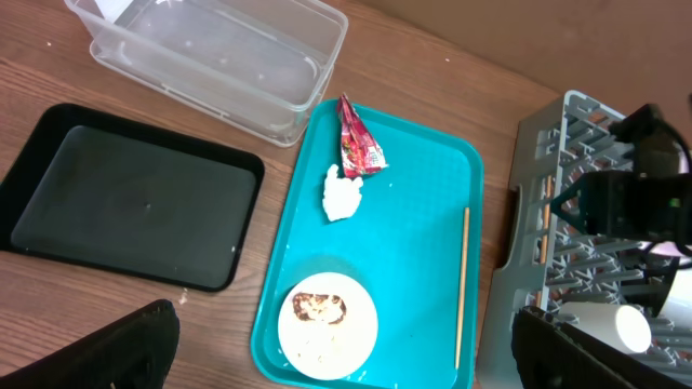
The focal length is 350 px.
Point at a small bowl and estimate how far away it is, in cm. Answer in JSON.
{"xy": [328, 349], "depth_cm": 43.5}
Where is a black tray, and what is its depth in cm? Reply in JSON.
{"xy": [128, 196], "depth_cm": 44.6}
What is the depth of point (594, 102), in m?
0.59
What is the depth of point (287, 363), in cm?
43.3
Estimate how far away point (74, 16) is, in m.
0.50
